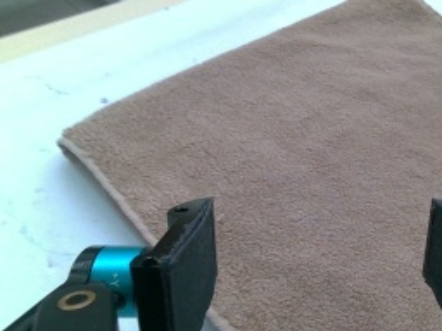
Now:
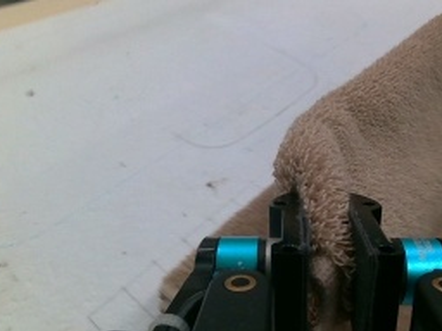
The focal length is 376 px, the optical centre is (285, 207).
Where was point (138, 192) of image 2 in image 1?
hidden
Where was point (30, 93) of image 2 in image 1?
[103, 101]
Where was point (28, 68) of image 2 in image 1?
[103, 74]
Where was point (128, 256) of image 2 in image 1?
hidden
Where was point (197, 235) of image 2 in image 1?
hidden
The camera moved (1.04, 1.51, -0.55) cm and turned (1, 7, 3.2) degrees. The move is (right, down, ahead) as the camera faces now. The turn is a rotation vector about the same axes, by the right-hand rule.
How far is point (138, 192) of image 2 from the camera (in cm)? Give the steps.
Match in image 1: hidden, so can't triangulate
Depth ≈ 22.2 cm
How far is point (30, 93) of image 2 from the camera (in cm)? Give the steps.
Match in image 1: (103, 101)
Lens distortion: small
Without the rotation = (103, 101) rotated by (-1, -7, -3.2) degrees = (37, 113)
Parallax in y = 113 − 93 = 20 px
Pixels from centre = 113 − 207 = -94 px
Depth = (focal length × move down − pixels from centre × move ahead) / parallax = (376 × 1.51 − (-94) × (-0.55)) / 20 = (567.76 − 51.7) / 20 = 516.06 / 20 = 25.8 cm
